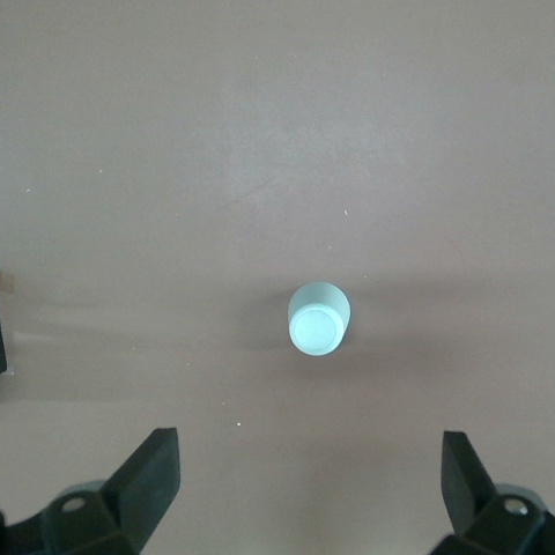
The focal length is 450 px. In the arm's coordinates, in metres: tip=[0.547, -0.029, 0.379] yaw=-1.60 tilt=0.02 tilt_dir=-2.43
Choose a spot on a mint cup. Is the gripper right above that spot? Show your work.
Mint cup: pixel (316, 319)
Going straight down, the gripper lands at: (329, 294)
Offset right in the picture ≈ -0.013 m
Offset up in the picture ≈ -0.019 m
Picture right, in the arm's axes = (cos(yaw), sin(yaw)) = (cos(-1.60), sin(-1.60)) = (-0.029, -1.000)
Picture up, in the arm's axes = (-sin(yaw), cos(yaw)) = (1.000, -0.029)
Move = offset right * picture right + offset up * picture up = -0.013 * (-0.029, -1.000) + (-0.019) * (1.000, -0.029) = (-0.019, 0.014) m
Target = tip + move = (0.547, -0.029) + (-0.019, 0.014) = (0.528, -0.015) m
Distance to move = sqrt((-0.019)^2 + 0.014^2) = 0.024 m
Lined up (within 0.02 m)? 0.024 >= 0.02, so no
